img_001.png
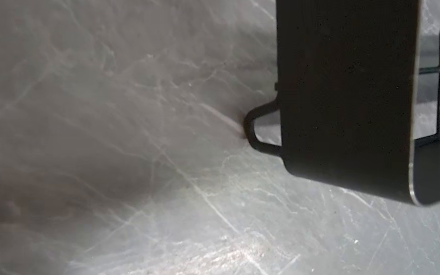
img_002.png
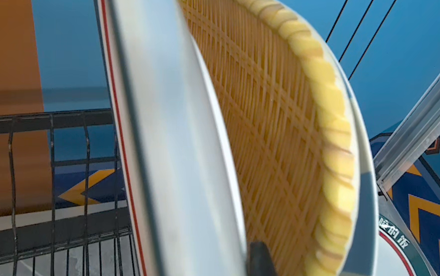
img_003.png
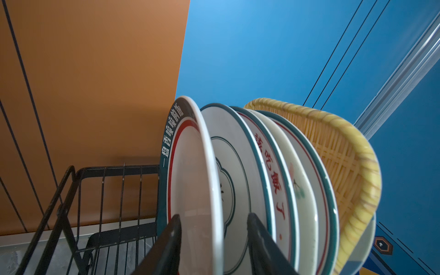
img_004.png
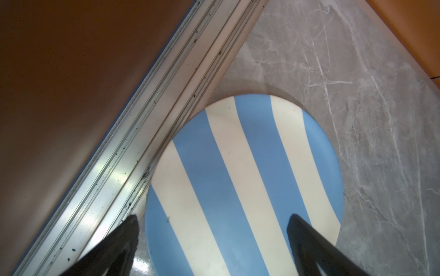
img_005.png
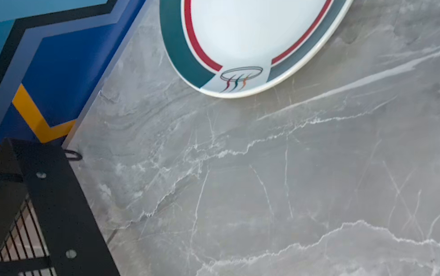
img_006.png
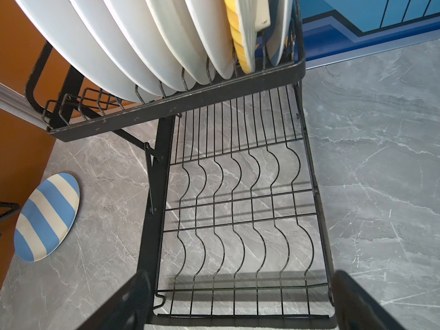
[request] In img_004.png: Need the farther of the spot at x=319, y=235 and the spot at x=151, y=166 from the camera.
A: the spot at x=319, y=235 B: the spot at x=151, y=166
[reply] B
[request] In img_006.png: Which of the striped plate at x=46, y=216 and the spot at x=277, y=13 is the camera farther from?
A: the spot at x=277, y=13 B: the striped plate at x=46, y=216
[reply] B
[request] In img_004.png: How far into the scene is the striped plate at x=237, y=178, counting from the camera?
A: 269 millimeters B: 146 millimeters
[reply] B
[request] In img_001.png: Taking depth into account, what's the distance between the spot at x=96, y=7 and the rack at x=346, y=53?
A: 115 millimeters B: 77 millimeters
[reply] B
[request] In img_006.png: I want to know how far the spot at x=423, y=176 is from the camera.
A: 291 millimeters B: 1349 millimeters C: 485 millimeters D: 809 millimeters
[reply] A
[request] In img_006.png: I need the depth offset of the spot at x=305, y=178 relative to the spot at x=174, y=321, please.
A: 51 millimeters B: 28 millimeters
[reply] A
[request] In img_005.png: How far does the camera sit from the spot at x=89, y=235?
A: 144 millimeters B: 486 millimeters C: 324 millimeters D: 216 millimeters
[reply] C
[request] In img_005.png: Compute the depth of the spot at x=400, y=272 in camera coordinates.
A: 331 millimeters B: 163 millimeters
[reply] B
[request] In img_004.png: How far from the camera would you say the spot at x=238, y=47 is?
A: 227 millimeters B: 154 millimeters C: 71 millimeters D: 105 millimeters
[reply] B
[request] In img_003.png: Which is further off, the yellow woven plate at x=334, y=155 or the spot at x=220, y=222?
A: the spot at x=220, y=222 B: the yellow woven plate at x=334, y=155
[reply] B
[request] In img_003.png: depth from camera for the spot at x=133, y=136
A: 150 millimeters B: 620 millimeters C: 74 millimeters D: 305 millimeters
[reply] D
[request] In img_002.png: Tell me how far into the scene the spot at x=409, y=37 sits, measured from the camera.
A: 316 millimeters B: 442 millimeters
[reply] B
